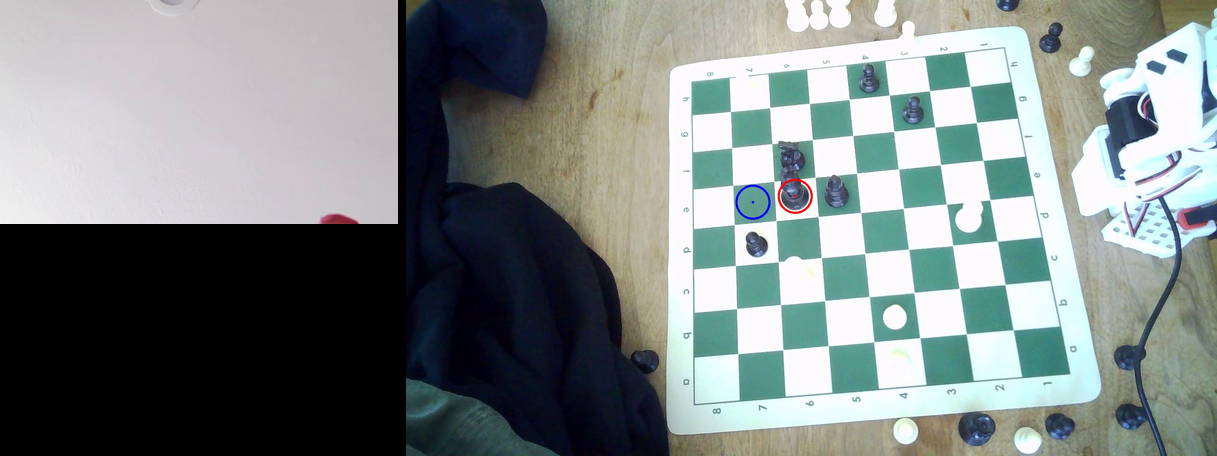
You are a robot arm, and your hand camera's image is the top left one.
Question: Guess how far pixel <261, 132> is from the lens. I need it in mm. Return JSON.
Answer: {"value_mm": 897}

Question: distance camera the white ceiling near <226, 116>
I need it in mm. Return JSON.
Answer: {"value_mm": 899}

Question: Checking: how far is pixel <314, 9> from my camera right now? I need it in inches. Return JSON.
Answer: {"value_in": 36.9}

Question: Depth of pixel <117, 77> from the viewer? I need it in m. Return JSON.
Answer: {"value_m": 0.905}

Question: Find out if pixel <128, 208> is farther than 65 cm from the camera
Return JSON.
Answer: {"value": true}

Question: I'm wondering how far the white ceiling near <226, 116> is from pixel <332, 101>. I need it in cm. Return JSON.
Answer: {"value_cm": 16.0}

